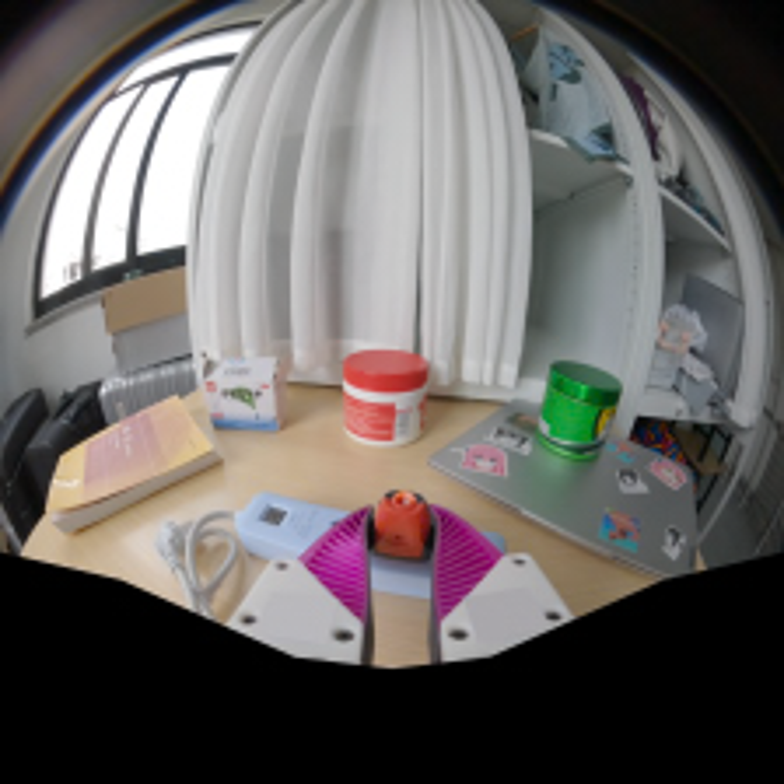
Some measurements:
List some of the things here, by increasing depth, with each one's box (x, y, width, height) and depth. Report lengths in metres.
1. white power cable: [158, 511, 80, 109], 0.154 m
2. light blue power strip: [234, 494, 270, 104], 0.185 m
3. silver laptop: [430, 399, 266, 179], 0.208 m
4. green jar: [539, 360, 84, 98], 0.275 m
5. white jar with red lid: [343, 350, 84, 94], 0.310 m
6. small white box: [203, 357, 81, 73], 0.341 m

